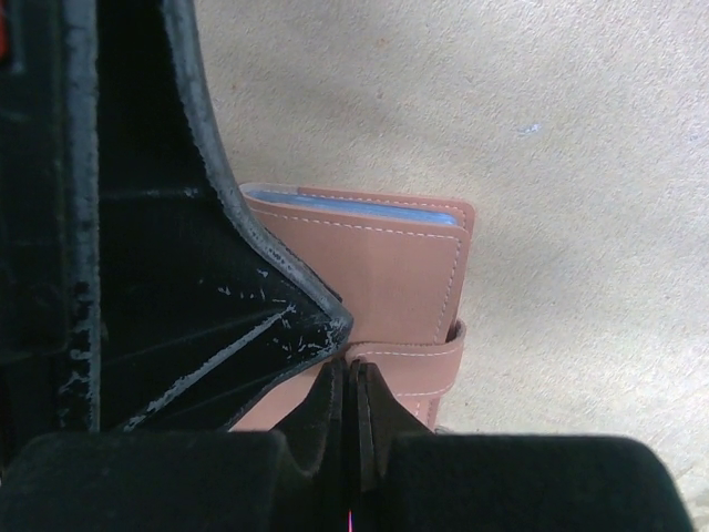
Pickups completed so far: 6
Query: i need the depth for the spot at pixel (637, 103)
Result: 132 millimetres
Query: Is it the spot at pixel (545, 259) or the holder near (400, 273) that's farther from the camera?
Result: the spot at pixel (545, 259)
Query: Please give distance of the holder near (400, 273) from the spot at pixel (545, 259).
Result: 56 millimetres
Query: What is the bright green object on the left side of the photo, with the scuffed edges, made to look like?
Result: The scuffed object on the left is black, not bright green, and it isn't clear what it is.
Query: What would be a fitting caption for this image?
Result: A gripper hovers over a stitched pink wallet-like item beside a scuffed black object.
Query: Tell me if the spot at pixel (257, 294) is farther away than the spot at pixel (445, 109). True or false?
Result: false
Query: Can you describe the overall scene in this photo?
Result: A pink, wallet-like item with pale stitching and a strap lies on a light, textured surface. A scuffed black object covers part of it from the left, and the dark gripper reaches in from the bottom edge.
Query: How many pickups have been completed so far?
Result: 6 pickups have been completed so far.
